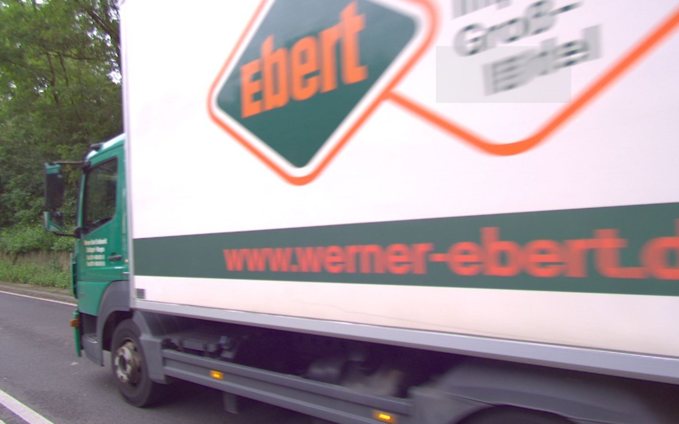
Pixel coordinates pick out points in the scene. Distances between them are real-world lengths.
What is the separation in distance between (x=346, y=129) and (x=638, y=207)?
4.31ft

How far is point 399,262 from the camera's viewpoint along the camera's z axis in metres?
2.12

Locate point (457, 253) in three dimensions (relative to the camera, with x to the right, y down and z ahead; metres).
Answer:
(0.51, 0.17, 2.05)

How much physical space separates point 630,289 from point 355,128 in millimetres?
1357

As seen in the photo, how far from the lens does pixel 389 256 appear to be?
2.16 metres

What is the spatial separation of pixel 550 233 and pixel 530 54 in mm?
657

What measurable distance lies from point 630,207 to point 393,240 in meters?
0.92

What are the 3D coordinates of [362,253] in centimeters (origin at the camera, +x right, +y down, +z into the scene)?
(11, 20, 235)

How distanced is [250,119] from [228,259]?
855 millimetres

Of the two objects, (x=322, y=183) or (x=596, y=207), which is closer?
(x=596, y=207)

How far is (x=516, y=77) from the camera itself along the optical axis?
1.87m

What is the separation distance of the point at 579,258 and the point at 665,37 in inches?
29.1

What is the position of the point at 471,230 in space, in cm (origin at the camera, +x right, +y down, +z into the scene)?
(54, 7, 197)

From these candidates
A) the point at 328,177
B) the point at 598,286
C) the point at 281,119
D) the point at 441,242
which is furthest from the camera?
the point at 281,119

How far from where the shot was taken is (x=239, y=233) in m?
2.88

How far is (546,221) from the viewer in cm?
180

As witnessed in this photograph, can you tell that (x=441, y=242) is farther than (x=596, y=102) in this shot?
Yes

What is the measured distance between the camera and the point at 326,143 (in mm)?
2511

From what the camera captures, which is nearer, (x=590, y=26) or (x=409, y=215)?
(x=590, y=26)

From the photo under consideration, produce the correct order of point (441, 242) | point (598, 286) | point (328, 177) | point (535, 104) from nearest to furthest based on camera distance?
point (598, 286), point (535, 104), point (441, 242), point (328, 177)

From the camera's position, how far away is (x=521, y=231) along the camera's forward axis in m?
1.84

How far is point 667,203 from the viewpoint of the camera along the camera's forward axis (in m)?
1.57

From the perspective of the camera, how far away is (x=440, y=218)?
2051 millimetres
